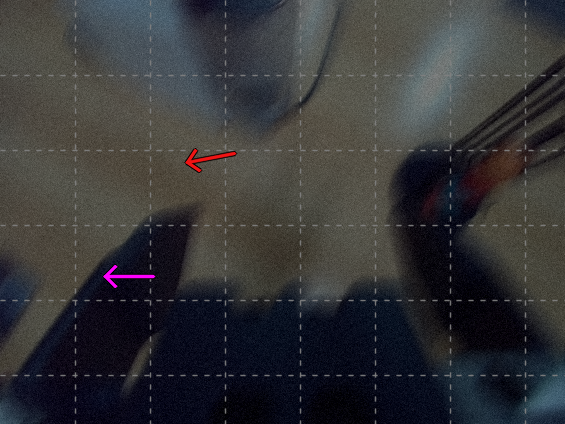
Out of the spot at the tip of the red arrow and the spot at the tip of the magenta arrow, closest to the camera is the spot at the tip of the magenta arrow.
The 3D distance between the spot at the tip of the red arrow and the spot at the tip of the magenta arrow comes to 296 millimetres.
